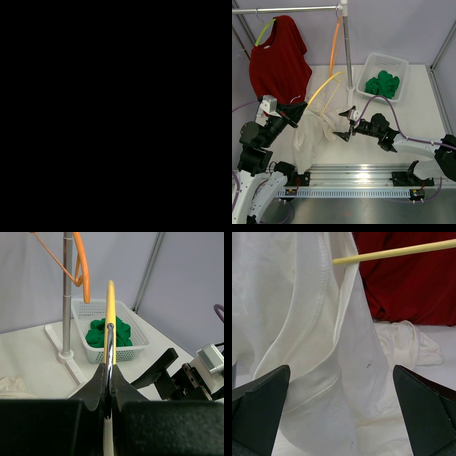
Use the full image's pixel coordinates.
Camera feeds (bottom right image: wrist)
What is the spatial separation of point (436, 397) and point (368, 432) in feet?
0.87

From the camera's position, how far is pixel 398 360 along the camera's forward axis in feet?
1.41

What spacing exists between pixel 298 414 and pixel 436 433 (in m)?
0.10

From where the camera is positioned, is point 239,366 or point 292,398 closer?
point 292,398

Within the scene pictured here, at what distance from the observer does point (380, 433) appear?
1.041 ft

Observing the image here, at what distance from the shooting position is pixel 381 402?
0.35 metres

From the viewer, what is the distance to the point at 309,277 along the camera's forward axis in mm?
137

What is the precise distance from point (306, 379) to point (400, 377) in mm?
70

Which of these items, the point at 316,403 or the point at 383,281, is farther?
the point at 383,281

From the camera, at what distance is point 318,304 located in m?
0.14

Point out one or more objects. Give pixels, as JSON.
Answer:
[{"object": "white t-shirt", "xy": [285, 302]}]

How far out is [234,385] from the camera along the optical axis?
32.4 cm

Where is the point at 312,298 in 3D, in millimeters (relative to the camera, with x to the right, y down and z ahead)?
(-25, -35, 142)

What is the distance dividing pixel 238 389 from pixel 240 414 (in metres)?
0.02

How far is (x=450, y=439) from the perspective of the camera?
0.236 feet

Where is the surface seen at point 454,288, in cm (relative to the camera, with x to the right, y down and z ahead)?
(27.5, -13.7, 45.3)

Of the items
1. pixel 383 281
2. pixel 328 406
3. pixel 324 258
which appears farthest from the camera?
pixel 383 281

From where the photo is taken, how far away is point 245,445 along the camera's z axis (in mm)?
83
